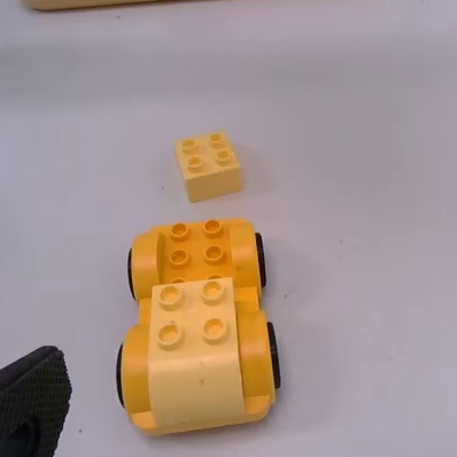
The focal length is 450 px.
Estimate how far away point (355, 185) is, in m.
0.269
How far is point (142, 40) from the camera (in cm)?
38.9
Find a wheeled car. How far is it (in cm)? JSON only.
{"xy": [196, 364], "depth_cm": 15.9}
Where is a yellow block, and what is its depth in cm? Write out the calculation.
Position in the image: (211, 167)
Opposite edges: (181, 172), (237, 158)
Span in the image = sqrt((237 - 181)^2 + (172 - 158)^2) = 58 px
True span ≈ 3.2 cm
Depth = focal length * true span / span in the image = 450 * 3.2 / 58 = 24.8 cm
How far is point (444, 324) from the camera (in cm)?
20.9
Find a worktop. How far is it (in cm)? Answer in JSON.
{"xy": [405, 211], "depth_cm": 25.6}
